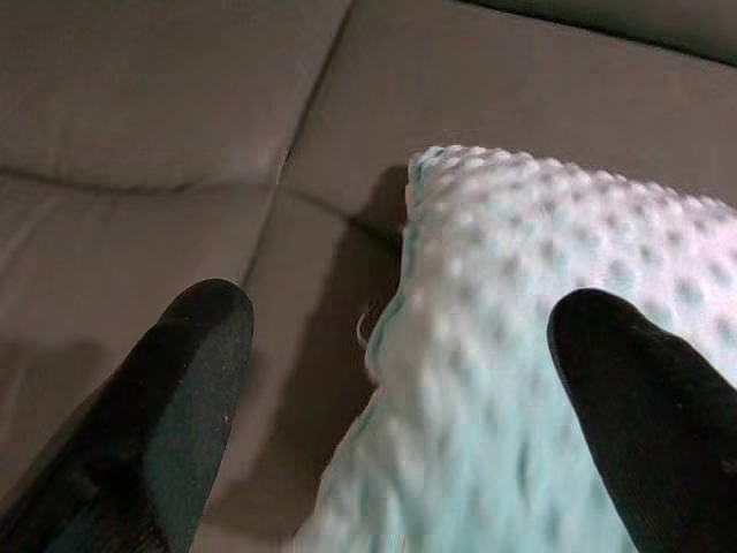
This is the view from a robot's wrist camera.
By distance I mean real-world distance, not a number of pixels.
The spot at (31,342) and the spot at (515,441) are 0.27 meters apart.
Relative to the camera, the spot at (310,45) sits at a depth of 0.42 meters.
The camera's distance to the spot at (515,441) comes out to 0.16 meters.
Of the spot at (31,342) and the spot at (713,23), the shallower in depth is the spot at (31,342).
In camera coordinates, the spot at (310,422) has a depth of 0.27 meters.
